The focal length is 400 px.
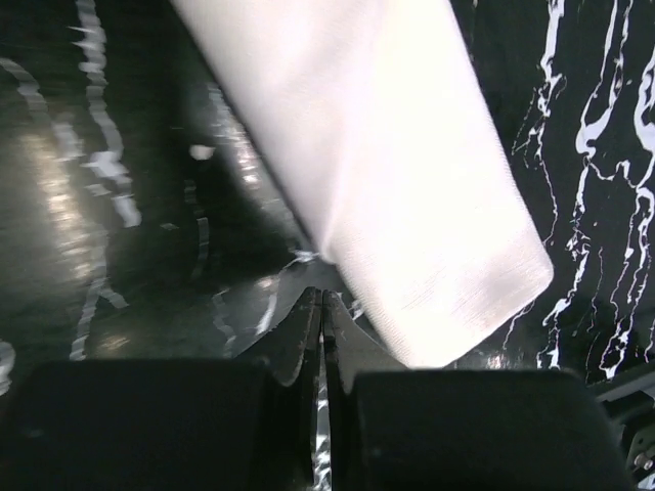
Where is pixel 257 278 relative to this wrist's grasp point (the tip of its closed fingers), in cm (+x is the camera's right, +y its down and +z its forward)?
(-2.7, -0.7, 1.5)

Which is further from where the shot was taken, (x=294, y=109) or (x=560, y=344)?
(x=560, y=344)

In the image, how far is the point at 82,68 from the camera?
0.120m

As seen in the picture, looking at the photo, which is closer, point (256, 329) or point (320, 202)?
point (320, 202)

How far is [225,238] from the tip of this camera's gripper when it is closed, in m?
0.045

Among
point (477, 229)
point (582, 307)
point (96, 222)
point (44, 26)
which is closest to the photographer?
point (44, 26)

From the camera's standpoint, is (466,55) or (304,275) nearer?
(466,55)

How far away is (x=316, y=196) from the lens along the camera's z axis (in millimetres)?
138

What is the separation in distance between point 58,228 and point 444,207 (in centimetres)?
13.8

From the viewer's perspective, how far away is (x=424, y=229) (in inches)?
6.13

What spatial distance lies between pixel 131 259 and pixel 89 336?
3.4 centimetres

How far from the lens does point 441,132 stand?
0.478 feet

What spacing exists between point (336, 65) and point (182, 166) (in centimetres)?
6.3

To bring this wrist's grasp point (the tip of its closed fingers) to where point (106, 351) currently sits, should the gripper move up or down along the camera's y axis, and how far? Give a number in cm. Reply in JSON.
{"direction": "down", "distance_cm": 2.0}

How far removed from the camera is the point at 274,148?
0.429 feet

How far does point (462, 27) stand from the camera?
0.158 metres

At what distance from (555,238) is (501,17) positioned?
0.387 ft

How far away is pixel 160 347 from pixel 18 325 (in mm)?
48

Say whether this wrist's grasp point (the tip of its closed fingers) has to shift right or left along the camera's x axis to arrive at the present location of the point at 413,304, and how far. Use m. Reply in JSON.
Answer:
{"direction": "right", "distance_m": 0.037}

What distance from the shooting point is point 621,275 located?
25.1 cm

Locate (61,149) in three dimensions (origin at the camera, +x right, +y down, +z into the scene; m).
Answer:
(-0.085, -0.032, 0.125)

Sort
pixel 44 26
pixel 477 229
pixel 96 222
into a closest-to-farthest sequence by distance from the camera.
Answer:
pixel 44 26 → pixel 96 222 → pixel 477 229

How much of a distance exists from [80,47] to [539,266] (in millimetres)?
192

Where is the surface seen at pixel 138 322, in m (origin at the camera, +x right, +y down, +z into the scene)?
(-0.073, 0.028, 0.153)

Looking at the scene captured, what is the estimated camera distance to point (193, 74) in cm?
13.1

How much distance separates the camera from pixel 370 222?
146mm

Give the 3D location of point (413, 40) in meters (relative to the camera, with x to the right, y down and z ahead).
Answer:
(0.028, -0.069, 0.131)
